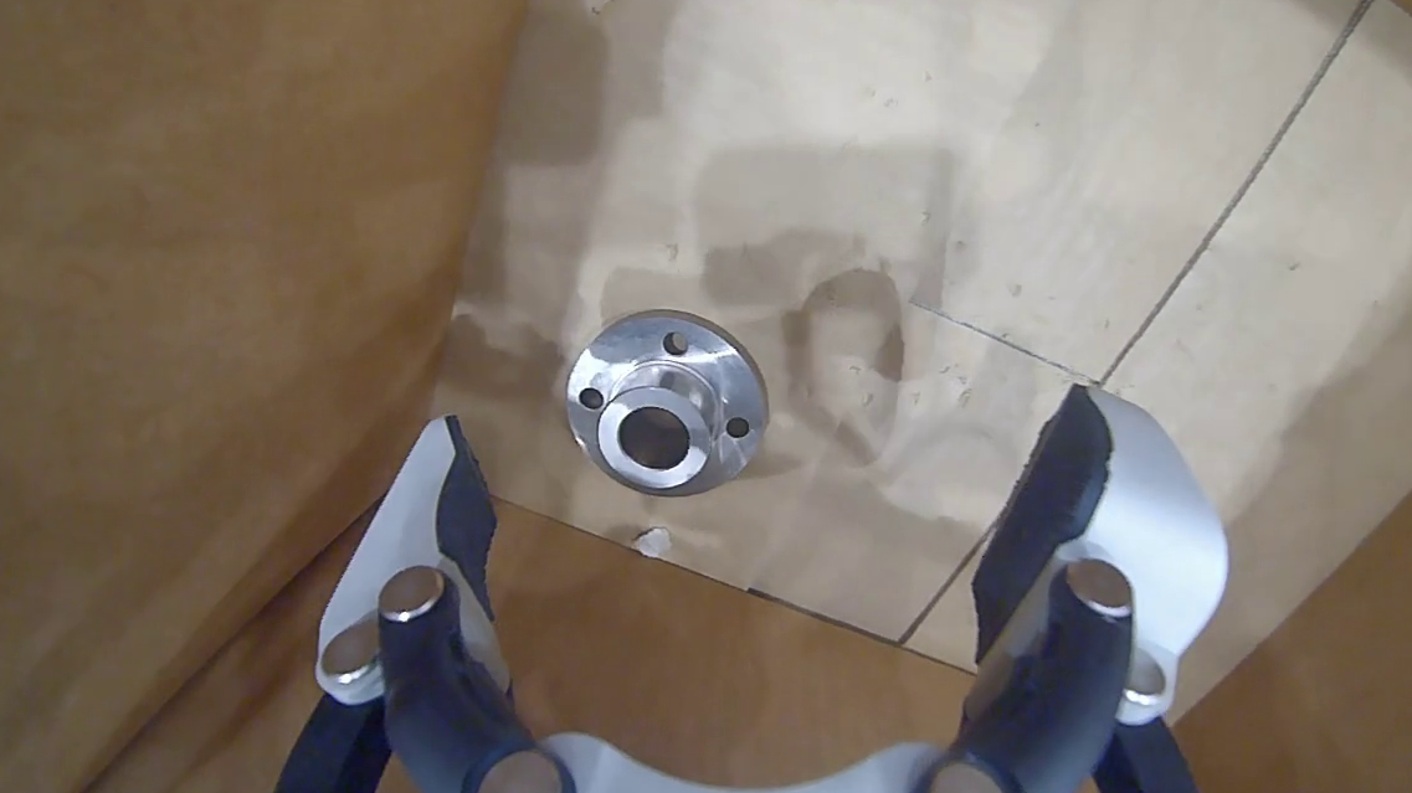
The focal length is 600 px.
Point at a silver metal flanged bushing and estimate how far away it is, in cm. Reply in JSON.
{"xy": [665, 398], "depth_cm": 16.3}
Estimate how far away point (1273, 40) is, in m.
0.128
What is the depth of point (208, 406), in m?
0.088
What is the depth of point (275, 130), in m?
0.080
